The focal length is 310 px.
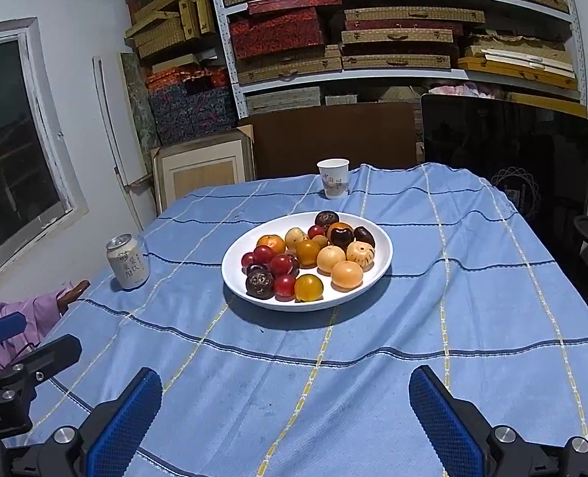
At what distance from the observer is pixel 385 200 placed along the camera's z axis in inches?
26.63

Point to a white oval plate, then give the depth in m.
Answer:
(378, 237), 0.481 m

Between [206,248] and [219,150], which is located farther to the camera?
[219,150]

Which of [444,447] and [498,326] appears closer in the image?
[444,447]

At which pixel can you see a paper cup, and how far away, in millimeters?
(334,177), 693 millimeters

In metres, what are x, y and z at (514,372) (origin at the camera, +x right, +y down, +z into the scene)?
(0.236, 0.132, 0.245)

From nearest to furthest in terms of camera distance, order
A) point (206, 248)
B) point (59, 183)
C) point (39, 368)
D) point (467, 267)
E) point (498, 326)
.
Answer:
point (39, 368)
point (498, 326)
point (467, 267)
point (206, 248)
point (59, 183)

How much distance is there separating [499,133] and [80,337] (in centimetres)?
167.9

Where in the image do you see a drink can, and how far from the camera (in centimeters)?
(127,262), 49.4 centimeters

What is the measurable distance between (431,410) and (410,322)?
267mm

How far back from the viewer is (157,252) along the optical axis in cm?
61.4

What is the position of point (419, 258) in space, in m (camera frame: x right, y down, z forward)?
(0.198, 0.027, 0.464)

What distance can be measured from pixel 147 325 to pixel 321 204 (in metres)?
0.455

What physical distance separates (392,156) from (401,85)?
1.278ft

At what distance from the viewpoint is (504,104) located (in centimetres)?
111.4

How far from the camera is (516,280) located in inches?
14.41

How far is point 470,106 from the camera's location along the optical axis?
1.176 m

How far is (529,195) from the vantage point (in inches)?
49.02

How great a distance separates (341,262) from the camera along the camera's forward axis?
1.375 ft

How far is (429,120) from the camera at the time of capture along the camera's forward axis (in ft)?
4.193
